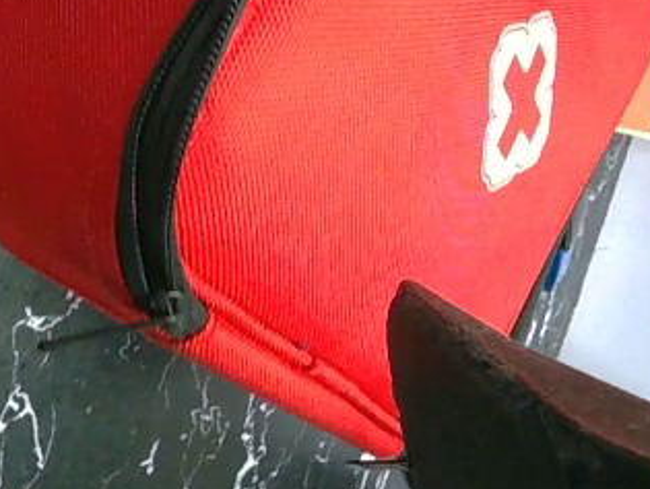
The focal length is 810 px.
Camera distance of the spot at (250, 217) (meters)? A rough figure will do. Reply in plain English.
Answer: Looks like 0.18 m.
If I'm looking through this camera, how far away is the spot at (306, 120) (meters)? A rough figure will do. Reply in plain English.
Answer: About 0.18 m.
The spot at (56, 428) or the spot at (372, 102): which one is nearer the camera? Reply in plain English.
Answer: The spot at (372, 102) is nearer the lens.
